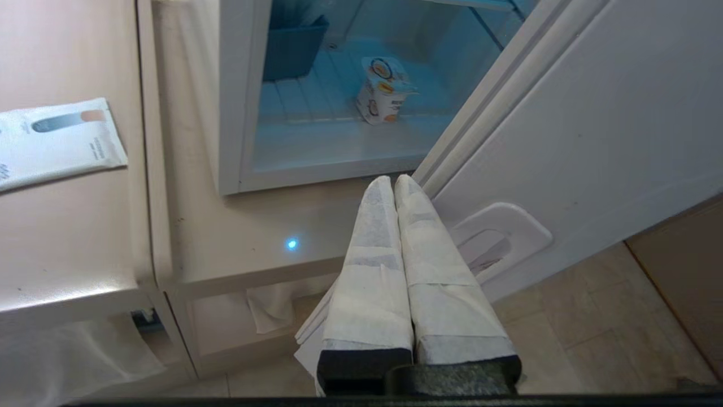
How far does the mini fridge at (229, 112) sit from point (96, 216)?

8 in

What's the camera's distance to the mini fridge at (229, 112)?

12 in

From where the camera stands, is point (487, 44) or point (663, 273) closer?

point (487, 44)

